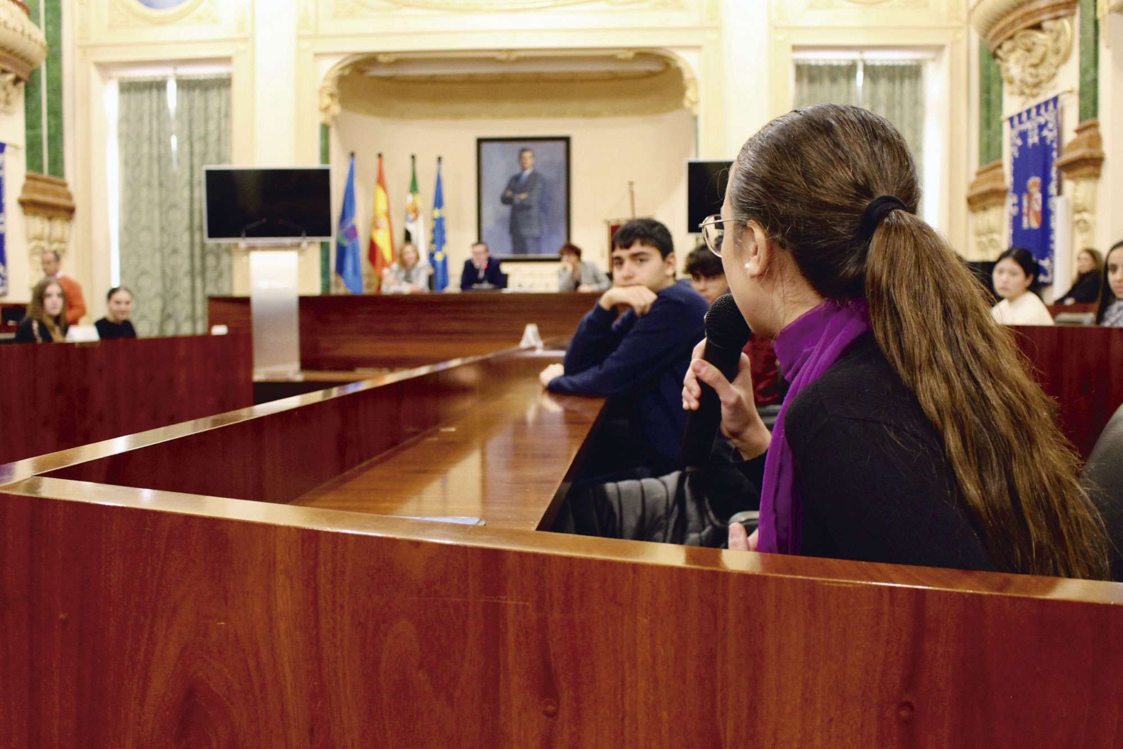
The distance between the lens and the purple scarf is 1.70 meters.
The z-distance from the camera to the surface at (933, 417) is 1.52 meters.
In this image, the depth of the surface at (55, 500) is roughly 1.38 meters.
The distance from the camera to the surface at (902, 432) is 1.51 meters.
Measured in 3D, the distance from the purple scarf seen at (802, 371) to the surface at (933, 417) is 0.23 meters.
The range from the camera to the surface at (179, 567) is 1.34 meters.
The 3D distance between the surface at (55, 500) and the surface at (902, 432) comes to 0.96 meters.
